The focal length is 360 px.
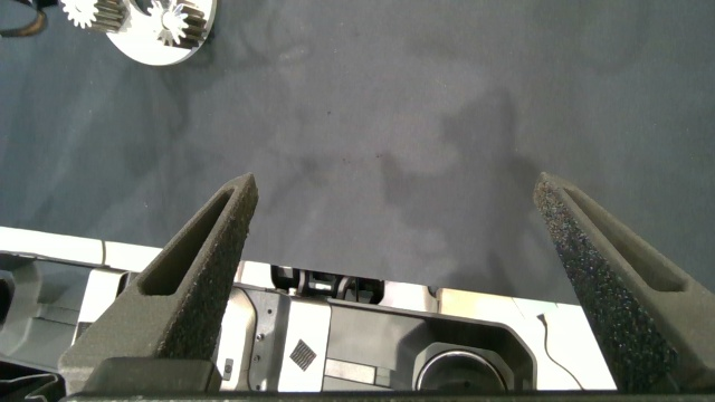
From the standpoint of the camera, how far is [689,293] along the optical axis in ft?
0.250

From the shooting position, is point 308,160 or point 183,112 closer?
point 308,160

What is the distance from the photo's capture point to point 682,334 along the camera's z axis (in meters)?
0.067

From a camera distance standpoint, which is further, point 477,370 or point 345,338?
point 345,338

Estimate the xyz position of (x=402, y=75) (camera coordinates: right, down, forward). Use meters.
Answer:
(0.033, -0.104, 0.300)

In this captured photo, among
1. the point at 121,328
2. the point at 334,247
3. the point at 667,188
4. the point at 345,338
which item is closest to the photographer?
the point at 121,328

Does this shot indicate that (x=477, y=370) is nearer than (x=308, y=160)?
No

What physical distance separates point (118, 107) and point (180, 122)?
3.11 inches

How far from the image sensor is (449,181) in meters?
0.312

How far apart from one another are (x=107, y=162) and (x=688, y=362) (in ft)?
1.613

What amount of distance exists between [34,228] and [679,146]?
0.688m

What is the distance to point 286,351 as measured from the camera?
1.408ft

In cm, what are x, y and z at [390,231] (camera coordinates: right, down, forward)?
(2.6, 2.8, 33.8)

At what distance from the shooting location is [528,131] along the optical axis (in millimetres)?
286

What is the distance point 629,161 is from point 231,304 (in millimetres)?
456

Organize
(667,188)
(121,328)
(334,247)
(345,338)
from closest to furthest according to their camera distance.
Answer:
1. (121,328)
2. (667,188)
3. (334,247)
4. (345,338)

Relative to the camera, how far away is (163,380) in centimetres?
6.2

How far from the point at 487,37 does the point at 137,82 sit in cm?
34.0

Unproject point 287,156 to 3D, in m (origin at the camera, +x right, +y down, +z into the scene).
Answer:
(-0.071, -0.042, 0.346)

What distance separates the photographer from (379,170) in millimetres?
326

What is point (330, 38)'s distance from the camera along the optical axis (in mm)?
307

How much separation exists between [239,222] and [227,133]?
0.274 meters

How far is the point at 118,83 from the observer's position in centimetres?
37.7
